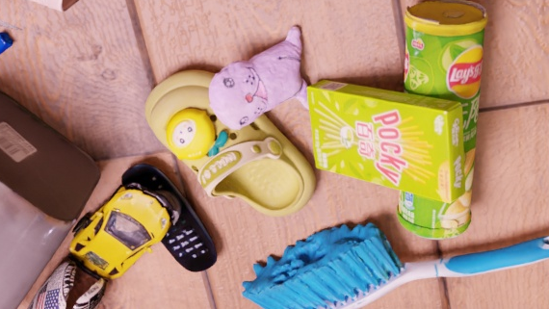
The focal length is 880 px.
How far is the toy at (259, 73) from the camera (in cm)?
81.9
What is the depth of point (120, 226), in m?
0.876
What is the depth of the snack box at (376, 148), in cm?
79.7
